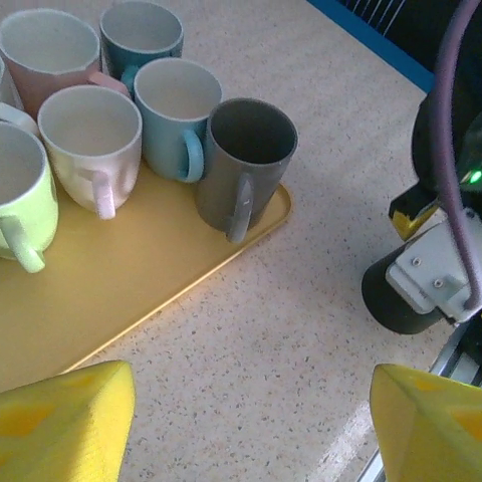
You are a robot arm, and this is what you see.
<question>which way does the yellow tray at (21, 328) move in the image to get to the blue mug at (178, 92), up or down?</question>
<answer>up</answer>
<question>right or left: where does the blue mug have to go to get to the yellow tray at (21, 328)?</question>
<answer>left</answer>
